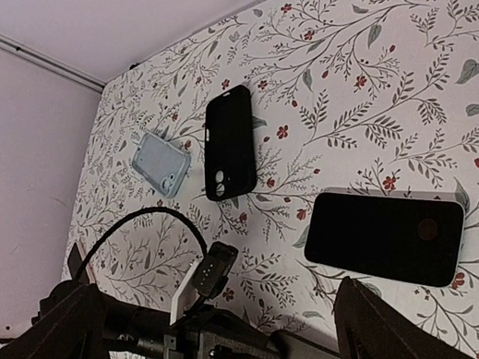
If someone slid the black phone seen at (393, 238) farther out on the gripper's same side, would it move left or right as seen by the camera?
right
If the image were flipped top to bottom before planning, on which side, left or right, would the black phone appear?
right
